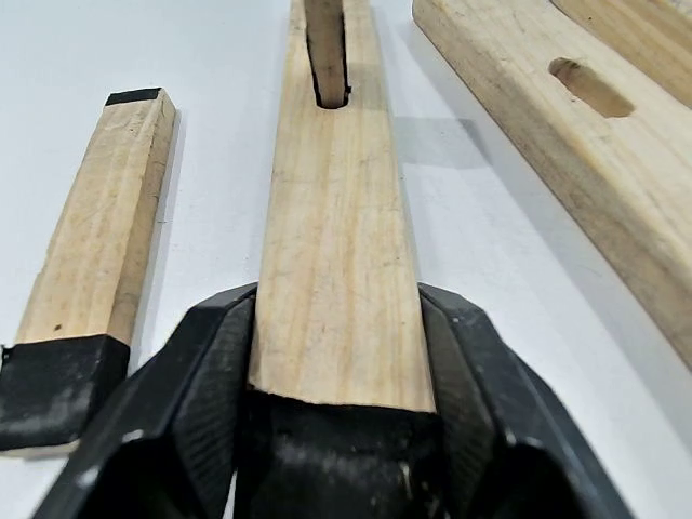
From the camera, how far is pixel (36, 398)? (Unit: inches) 3 in
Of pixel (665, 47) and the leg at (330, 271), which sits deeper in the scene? Pixel (665, 47)
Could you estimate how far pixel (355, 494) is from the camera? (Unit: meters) 0.06 m
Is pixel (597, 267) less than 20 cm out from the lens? Yes
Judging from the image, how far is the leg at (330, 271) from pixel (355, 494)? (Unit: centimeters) 5 cm
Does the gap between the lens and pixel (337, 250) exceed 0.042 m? Yes
